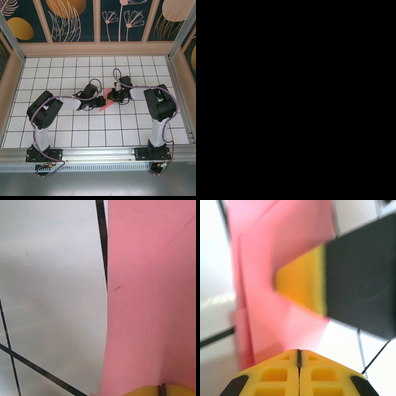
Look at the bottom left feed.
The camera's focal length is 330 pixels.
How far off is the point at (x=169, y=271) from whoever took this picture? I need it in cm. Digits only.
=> 8
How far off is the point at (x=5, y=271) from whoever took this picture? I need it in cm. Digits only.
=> 17
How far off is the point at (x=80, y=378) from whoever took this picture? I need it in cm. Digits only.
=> 13
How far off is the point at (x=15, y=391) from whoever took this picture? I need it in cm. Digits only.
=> 21
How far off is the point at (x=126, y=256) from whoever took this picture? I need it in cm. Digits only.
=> 9
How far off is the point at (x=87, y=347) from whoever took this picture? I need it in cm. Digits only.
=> 12
